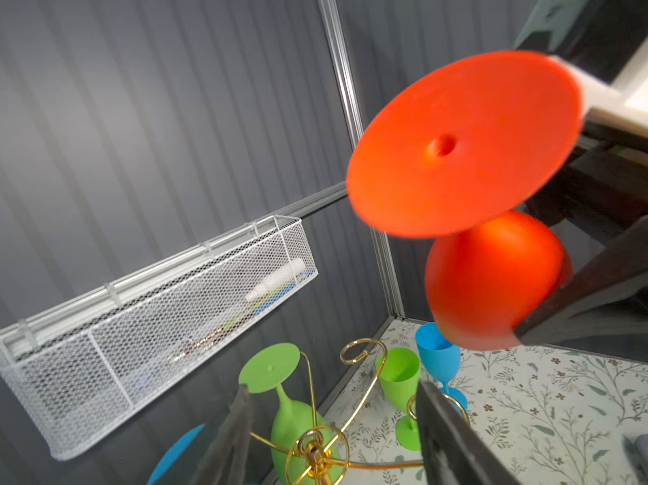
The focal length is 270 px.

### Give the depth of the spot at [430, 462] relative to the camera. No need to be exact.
roughly 8 centimetres

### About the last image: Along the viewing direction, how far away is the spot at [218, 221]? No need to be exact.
roughly 52 centimetres

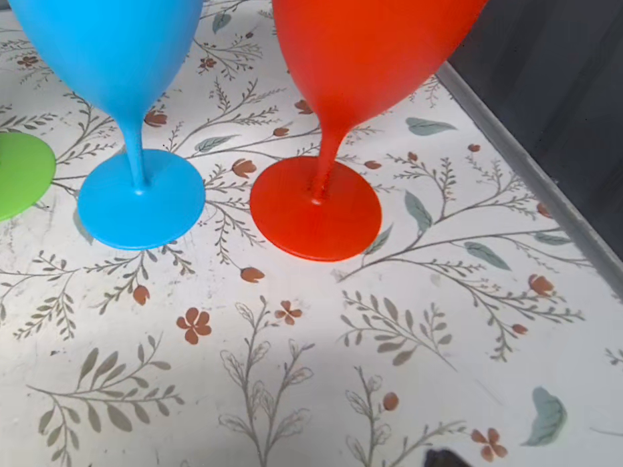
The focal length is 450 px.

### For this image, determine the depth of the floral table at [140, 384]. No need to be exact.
roughly 19 centimetres

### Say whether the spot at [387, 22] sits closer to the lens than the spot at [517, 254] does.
yes

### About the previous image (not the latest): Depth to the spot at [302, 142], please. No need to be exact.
roughly 67 centimetres

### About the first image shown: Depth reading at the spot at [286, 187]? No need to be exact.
roughly 64 centimetres

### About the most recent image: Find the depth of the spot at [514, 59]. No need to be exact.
roughly 40 centimetres

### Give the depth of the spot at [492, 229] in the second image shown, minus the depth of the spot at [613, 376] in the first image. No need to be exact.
-24 centimetres

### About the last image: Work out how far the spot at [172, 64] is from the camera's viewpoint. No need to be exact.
roughly 17 centimetres

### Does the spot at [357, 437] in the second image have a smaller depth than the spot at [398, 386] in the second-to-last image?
yes

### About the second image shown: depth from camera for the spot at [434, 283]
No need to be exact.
roughly 25 centimetres

